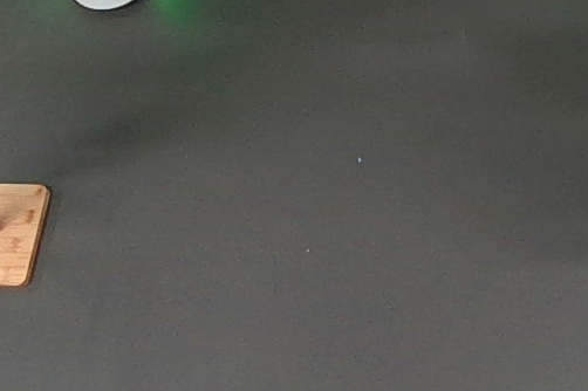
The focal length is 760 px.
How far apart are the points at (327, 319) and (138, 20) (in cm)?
60.2
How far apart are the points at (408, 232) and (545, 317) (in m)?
0.230
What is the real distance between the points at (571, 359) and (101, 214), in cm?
71.3
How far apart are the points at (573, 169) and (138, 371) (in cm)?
68.3
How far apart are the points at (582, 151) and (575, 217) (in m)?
0.106
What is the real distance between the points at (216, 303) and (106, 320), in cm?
15.5
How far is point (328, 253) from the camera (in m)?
1.107
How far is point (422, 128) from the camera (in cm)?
116.9
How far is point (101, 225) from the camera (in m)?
1.131
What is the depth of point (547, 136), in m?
1.154
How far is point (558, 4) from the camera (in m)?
1.237
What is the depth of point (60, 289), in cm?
109.7
